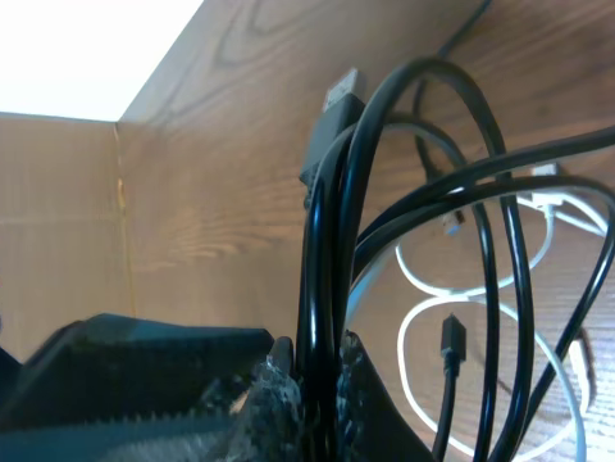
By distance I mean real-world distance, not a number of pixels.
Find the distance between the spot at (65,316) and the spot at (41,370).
I get 82.9 cm.
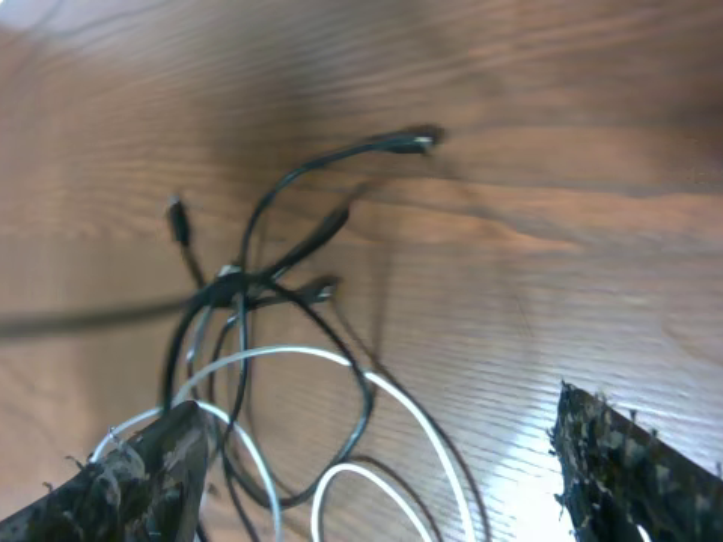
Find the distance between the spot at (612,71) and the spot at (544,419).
I get 13.8 cm.
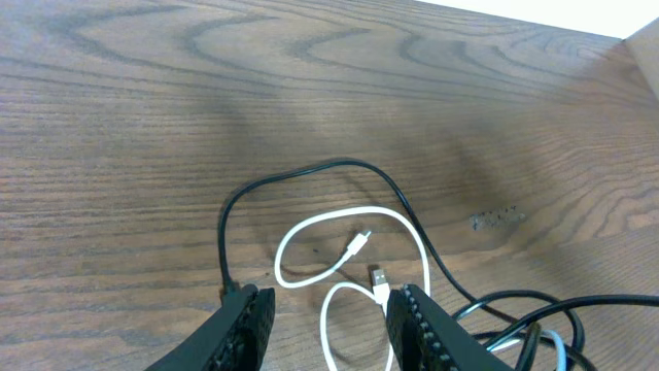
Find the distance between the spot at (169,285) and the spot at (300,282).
I get 9.2 cm.
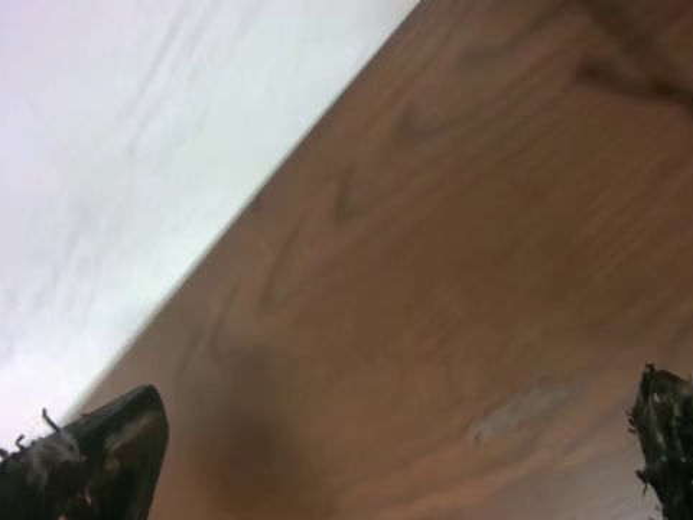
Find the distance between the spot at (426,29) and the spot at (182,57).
I get 18.9 cm.
